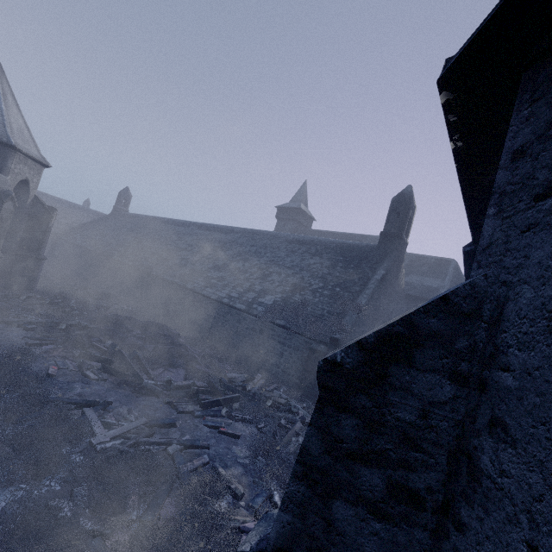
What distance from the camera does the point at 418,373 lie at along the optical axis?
7.34ft

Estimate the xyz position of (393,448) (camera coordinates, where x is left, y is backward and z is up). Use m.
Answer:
(-0.95, -2.23, -1.39)

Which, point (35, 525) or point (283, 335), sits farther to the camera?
point (283, 335)

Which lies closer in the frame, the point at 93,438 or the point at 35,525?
the point at 35,525

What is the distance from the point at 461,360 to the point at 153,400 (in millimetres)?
9126

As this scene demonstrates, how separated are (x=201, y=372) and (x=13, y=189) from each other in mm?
14534

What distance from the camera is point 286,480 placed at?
661 centimetres

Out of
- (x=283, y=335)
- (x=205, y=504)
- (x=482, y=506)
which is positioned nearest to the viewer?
(x=482, y=506)

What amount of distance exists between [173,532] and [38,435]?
362 centimetres

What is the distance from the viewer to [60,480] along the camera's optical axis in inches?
196

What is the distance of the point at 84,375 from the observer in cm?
901

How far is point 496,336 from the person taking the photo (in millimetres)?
2143

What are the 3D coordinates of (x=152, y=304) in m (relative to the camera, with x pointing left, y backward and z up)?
(9.42, -21.02, -2.20)

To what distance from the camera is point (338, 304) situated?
46.1 feet

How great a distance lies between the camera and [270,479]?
6.52m

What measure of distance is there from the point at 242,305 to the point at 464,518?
13980mm

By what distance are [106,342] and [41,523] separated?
8.03m

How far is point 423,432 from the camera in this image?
7.18 feet

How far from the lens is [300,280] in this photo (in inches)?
651

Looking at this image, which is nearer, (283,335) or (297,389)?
(297,389)

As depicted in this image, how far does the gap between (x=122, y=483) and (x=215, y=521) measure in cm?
187

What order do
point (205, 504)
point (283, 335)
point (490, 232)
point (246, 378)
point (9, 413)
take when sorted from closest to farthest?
point (490, 232) < point (205, 504) < point (9, 413) < point (246, 378) < point (283, 335)

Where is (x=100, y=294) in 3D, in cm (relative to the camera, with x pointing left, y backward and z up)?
(1272, -2000, -134)
